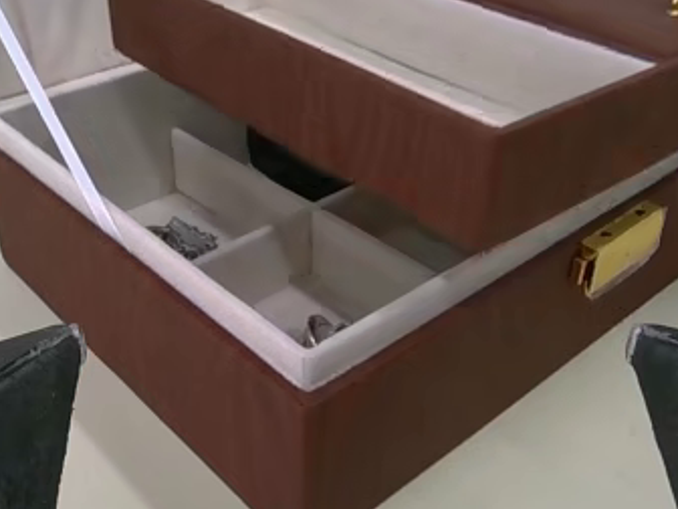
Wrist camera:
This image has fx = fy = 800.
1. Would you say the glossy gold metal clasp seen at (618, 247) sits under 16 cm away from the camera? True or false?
false
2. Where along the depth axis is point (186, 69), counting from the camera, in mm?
About 227 mm from the camera.
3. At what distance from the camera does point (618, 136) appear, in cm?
Its depth is about 18.5 cm.
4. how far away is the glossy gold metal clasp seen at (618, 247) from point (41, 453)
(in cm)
17.5 cm
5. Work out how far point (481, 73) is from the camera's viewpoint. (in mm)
Approximately 226 mm.
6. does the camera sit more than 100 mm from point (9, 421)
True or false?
false
